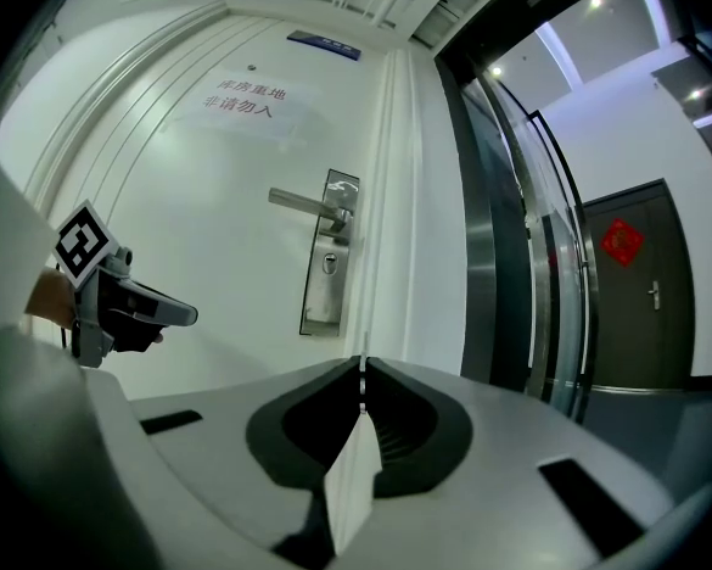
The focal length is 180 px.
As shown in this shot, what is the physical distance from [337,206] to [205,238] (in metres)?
0.251

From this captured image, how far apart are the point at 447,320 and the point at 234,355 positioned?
420mm

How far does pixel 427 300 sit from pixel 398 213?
184 mm

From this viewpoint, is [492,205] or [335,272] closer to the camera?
[335,272]

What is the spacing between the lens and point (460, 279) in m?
0.412

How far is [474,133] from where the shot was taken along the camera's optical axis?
42.3cm

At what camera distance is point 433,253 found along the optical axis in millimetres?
376

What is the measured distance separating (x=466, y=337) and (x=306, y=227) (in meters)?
0.437

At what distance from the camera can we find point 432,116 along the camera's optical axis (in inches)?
17.73

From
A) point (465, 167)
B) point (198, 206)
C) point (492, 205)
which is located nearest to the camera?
point (198, 206)

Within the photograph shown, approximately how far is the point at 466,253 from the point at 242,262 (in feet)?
1.656

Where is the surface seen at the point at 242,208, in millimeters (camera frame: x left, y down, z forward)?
(207, -135, 289)

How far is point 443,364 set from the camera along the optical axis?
0.369 m

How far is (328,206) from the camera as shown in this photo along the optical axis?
0.276m

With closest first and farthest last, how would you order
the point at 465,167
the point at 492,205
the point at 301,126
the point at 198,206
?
the point at 198,206, the point at 301,126, the point at 492,205, the point at 465,167

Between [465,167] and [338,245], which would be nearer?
[338,245]

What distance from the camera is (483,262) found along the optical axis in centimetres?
38.6

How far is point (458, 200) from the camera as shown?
44.0cm

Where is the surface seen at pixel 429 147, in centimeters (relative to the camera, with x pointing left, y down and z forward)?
(-20.2, -38.0, 41.2)

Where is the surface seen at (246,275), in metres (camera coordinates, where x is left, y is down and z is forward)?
(0.186, -0.014, 0.288)

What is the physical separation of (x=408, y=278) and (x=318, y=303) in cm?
17.0

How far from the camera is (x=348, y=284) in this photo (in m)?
0.338

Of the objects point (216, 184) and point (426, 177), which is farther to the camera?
point (426, 177)
